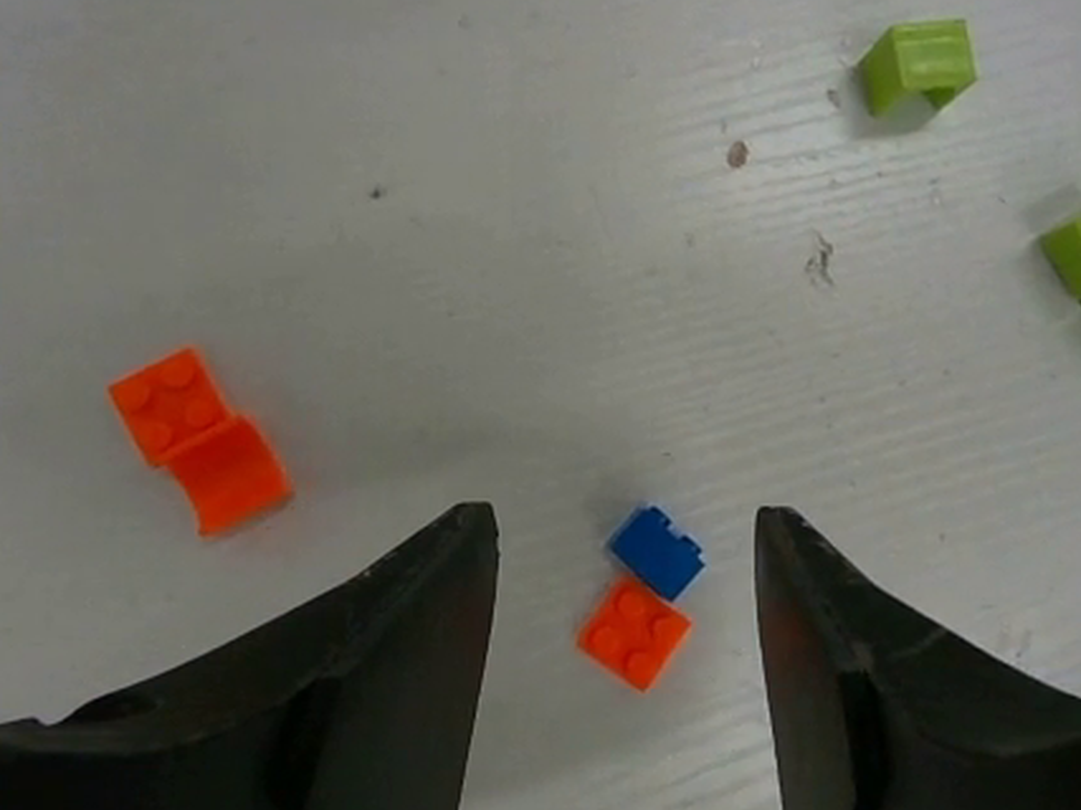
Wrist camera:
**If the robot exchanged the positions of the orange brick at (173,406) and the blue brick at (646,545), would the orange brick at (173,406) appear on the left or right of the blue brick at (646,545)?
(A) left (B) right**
B

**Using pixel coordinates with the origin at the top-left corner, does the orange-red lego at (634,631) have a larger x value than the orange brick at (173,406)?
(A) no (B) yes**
B

